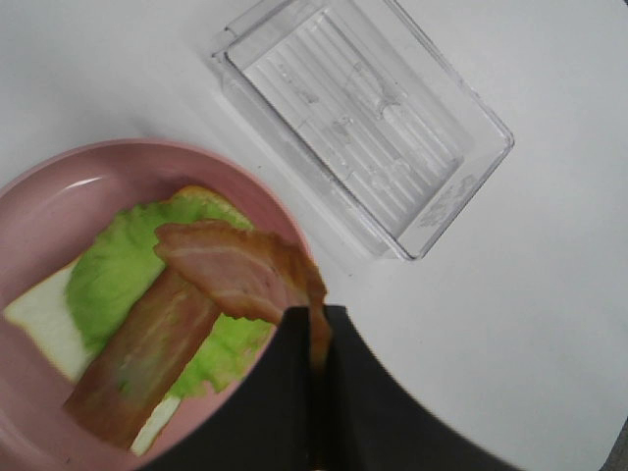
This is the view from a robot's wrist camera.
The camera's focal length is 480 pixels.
Comparing pixel 355,222 with pixel 68,173, the nearer to the camera is pixel 68,173.
The distance from pixel 98,435 to pixel 180,73 is 23.5cm.
The range from the camera to pixel 98,435 is 25.8cm.
The estimated depth of pixel 467,255 from the camera is 39.4cm.
